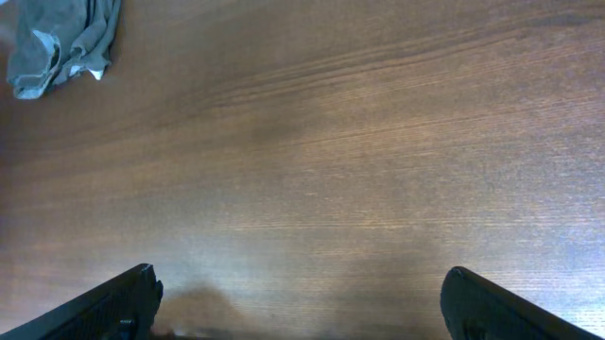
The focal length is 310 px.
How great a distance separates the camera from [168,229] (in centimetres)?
45.8

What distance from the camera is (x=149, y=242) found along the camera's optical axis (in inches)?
18.52

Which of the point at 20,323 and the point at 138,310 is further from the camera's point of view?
the point at 20,323

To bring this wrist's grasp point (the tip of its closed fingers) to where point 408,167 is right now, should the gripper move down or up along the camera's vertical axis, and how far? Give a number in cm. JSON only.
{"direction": "up", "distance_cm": 3.6}

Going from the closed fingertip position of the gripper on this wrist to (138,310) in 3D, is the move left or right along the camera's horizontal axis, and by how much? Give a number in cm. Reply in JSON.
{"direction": "left", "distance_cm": 4.4}

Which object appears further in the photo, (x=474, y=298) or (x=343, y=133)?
(x=343, y=133)

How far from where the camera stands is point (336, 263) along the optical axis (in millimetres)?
351

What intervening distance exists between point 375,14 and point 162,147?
364 mm

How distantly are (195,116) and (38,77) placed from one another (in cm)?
39.0

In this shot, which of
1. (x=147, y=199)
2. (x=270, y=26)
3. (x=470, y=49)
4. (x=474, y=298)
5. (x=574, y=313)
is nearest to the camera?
(x=474, y=298)

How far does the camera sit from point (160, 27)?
522 millimetres

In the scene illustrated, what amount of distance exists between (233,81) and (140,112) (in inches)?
7.54

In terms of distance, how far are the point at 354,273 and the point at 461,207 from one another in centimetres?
13.3

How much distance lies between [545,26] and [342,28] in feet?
0.687

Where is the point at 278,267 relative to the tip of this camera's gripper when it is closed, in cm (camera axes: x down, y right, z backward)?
(8.8, -2.6, -28.4)

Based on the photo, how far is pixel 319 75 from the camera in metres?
0.389

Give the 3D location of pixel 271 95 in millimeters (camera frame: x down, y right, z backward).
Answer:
(-99, -38, -414)

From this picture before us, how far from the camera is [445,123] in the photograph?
322 millimetres

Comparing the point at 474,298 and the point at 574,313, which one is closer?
the point at 474,298

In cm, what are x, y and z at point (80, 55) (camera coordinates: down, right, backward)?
(-19.9, -38.3, -53.2)

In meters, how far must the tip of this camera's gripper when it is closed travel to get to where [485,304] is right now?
0.050

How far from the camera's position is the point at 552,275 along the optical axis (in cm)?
27.1

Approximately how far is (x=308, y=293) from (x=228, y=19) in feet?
1.328

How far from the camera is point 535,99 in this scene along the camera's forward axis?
0.960ft

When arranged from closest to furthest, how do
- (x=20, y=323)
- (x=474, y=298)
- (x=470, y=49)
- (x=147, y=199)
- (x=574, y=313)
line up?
1. (x=474, y=298)
2. (x=574, y=313)
3. (x=470, y=49)
4. (x=147, y=199)
5. (x=20, y=323)

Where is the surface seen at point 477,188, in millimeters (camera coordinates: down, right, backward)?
(19, 177, -303)

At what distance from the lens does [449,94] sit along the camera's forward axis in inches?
12.76
